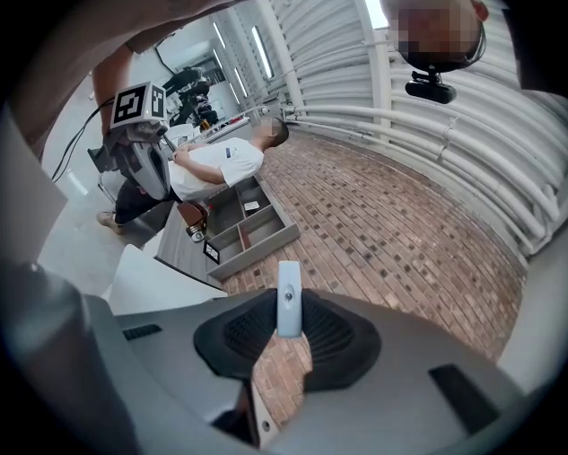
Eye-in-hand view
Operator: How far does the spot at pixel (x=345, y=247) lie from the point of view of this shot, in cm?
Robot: 72.6 centimeters.
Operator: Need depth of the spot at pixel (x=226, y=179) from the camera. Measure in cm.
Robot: 74.1 centimeters.
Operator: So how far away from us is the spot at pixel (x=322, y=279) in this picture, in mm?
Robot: 661 millimeters.
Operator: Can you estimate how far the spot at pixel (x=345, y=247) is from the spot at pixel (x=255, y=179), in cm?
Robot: 102.3 centimeters.
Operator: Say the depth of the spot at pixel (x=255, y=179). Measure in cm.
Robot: 127.8 centimeters.
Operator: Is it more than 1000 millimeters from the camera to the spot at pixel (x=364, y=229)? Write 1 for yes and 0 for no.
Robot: 0
